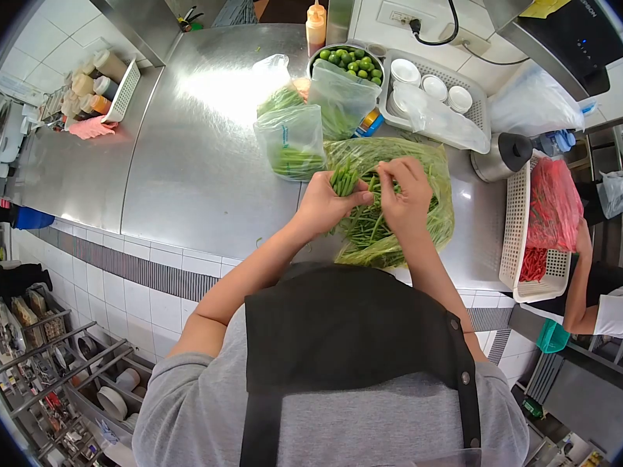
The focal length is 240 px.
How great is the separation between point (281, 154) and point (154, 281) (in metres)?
1.68

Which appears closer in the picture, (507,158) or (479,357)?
(479,357)

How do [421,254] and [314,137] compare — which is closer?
[421,254]

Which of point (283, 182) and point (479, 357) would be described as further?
point (283, 182)

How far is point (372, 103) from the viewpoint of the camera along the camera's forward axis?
0.40 m

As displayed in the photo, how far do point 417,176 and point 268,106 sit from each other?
392mm

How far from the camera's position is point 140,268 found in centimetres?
154.3

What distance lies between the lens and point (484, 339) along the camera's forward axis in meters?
1.51

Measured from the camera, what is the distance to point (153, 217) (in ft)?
1.90

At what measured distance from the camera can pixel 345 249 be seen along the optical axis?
562mm

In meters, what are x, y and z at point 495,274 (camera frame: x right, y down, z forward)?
(0.560, 0.125, 0.564)

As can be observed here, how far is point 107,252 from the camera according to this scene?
1.54m

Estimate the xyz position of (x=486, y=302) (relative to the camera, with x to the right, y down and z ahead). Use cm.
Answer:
(141.2, 55.8, 149.8)

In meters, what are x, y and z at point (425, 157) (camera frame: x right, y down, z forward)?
(0.252, -0.171, 0.472)

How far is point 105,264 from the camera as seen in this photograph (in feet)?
5.04

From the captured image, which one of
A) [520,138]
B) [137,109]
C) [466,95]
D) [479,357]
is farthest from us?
[137,109]

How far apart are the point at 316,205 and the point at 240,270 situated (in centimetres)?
14.7

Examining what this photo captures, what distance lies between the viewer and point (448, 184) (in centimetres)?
48.5

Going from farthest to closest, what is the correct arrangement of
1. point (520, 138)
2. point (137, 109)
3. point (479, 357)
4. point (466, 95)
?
point (137, 109) > point (466, 95) > point (520, 138) > point (479, 357)

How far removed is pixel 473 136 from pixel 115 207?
3.376ft

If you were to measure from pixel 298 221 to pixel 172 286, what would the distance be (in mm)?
1614

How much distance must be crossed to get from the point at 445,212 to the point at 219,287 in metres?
0.47

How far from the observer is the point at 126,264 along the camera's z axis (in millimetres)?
1532
